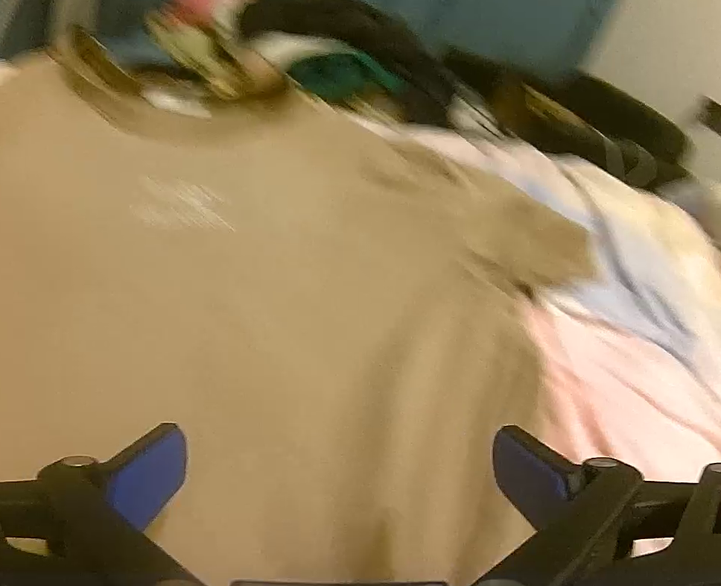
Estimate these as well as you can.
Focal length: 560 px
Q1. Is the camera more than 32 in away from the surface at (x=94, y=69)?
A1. No

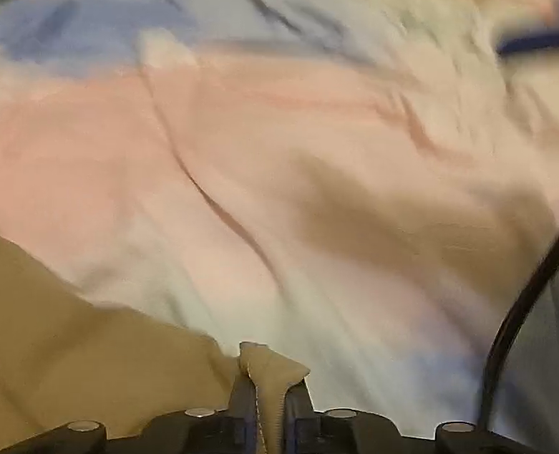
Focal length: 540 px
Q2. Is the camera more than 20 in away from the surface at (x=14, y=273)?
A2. No

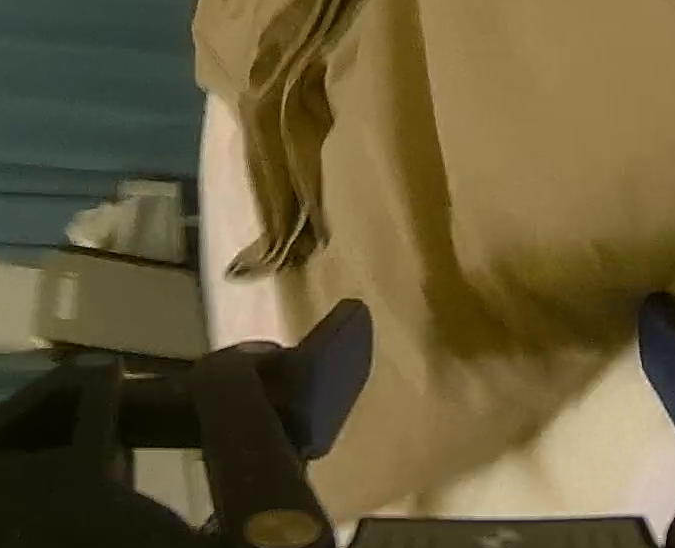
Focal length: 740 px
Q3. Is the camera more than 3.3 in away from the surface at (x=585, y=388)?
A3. Yes

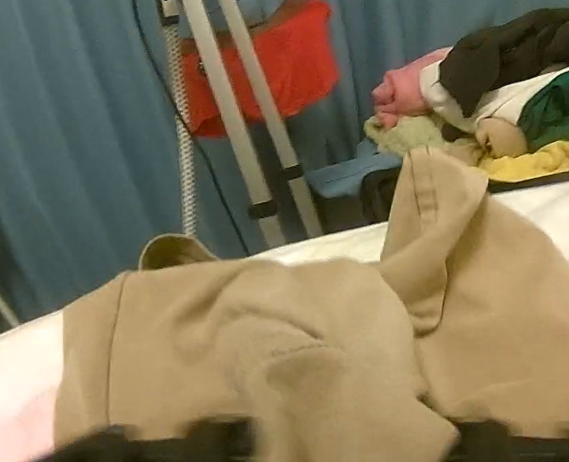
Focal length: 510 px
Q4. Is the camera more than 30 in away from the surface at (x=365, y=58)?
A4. Yes

